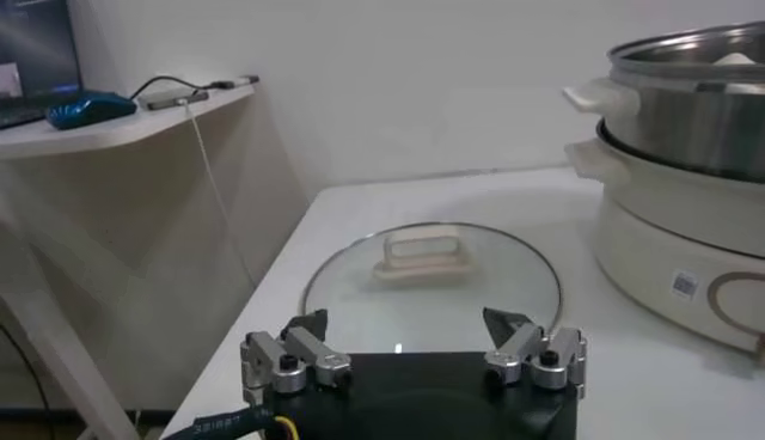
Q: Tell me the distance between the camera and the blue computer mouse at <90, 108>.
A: Its depth is about 479mm.
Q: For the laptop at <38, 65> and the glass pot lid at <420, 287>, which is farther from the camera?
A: The laptop is further away.
